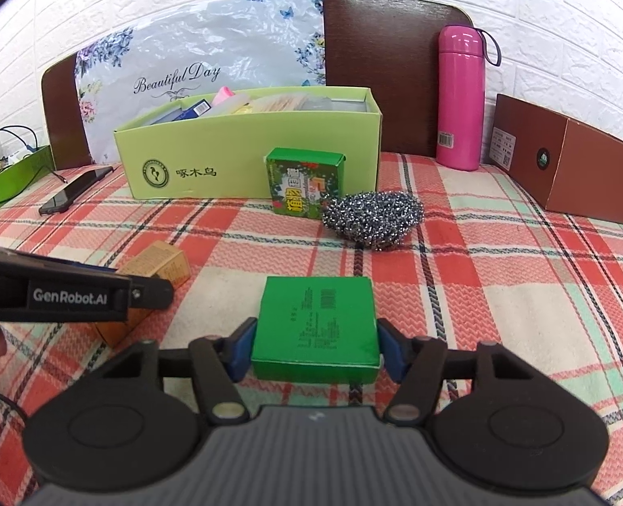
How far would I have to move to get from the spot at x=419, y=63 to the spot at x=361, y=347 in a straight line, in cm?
roughly 38.5 centimetres
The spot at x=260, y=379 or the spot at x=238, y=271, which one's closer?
the spot at x=260, y=379
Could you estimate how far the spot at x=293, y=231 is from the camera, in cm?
roughly 24.9 centimetres
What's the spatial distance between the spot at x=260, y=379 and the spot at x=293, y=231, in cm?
roughly 14.4 centimetres
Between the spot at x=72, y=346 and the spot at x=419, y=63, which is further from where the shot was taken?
the spot at x=419, y=63
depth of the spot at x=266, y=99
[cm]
roughly 30.5 centimetres
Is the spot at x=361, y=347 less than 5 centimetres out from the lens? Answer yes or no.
no
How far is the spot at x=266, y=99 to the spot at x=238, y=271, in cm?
roughly 21.1 centimetres
